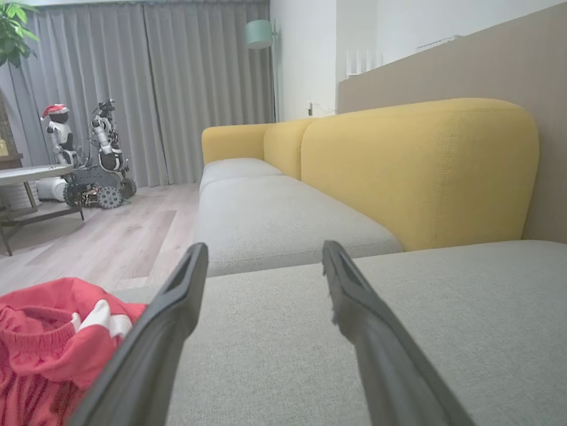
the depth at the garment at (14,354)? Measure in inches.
8.6 inches.
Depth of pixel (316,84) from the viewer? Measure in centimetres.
227.9 centimetres.
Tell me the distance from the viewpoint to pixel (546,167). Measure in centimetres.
76.9 centimetres.
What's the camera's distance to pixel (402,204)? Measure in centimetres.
83.5 centimetres.
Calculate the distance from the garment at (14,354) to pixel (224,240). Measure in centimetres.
54.0 centimetres.
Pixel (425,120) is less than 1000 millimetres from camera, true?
Yes.
